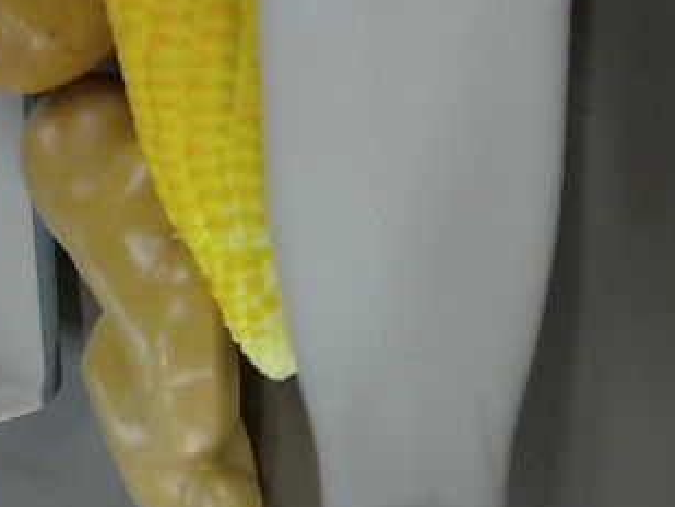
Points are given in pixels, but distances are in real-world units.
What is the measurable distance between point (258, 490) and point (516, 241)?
12.5cm

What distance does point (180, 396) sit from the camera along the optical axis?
0.217m

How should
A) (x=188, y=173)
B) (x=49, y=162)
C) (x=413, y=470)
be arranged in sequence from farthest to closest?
(x=49, y=162), (x=188, y=173), (x=413, y=470)

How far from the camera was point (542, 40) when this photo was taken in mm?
130

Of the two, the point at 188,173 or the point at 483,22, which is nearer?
the point at 483,22

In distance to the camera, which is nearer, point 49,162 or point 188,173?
point 188,173

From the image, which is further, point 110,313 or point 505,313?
point 110,313

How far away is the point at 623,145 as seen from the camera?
177 millimetres

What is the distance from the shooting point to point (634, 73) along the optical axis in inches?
6.83

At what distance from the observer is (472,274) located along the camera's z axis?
125mm

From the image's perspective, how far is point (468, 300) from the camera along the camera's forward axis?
0.411 feet

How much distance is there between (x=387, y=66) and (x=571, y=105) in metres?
0.067

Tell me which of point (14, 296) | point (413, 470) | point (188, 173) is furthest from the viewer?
point (14, 296)

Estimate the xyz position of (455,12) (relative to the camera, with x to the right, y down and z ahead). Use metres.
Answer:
(0.014, -0.029, 0.123)

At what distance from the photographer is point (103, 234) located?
214mm

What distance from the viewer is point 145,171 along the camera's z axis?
0.208 m

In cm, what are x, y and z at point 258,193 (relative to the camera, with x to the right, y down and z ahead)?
(-1.3, -1.0, 16.8)

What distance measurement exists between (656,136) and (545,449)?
0.065 meters

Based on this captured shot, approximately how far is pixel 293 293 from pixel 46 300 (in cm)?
14.3

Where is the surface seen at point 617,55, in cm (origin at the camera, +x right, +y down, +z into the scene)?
(4.8, -3.4, 17.4)

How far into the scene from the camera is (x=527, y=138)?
129 mm

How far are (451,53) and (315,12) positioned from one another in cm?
1.7
